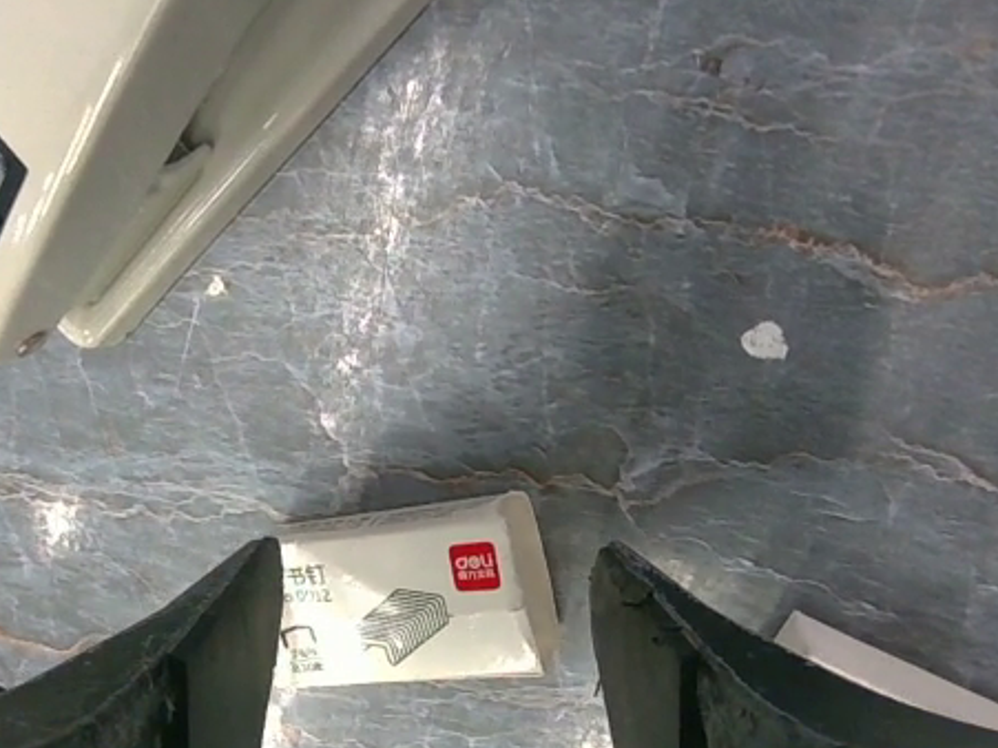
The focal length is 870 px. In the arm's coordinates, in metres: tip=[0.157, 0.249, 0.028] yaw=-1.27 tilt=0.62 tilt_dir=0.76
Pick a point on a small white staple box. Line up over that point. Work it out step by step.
Small white staple box: pixel (406, 616)
Going straight down, the gripper lands at: (438, 556)
Offset right in the picture ≈ -0.006 m
Offset up in the picture ≈ -0.013 m
Picture right, in the arm's axes = (cos(yaw), sin(yaw)) = (cos(-1.27), sin(-1.27)) = (0.296, -0.955)
Picture up, in the arm's axes = (-sin(yaw), cos(yaw)) = (0.955, 0.296)
Move = offset right × picture right + offset up × picture up = -0.006 × (0.296, -0.955) + (-0.013) × (0.955, 0.296) = (-0.014, 0.002) m
Target = tip + move = (0.157, 0.249) + (-0.014, 0.002) = (0.143, 0.251) m
Distance to move = √((-0.014)² + 0.002²) = 0.014 m
Lined up already (within 0.02 m)? 0.014 < 0.02, so yes
